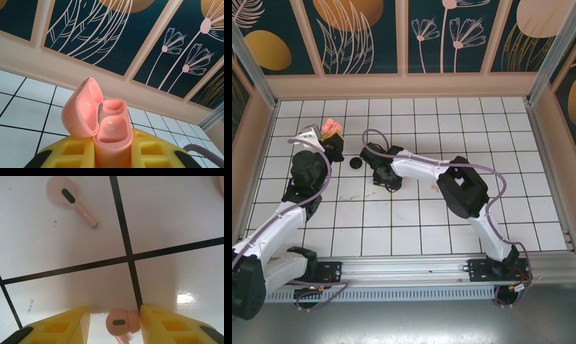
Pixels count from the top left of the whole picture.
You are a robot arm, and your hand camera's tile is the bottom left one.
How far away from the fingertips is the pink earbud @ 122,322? Around 1.1cm to the pink earbud @ 122,322.
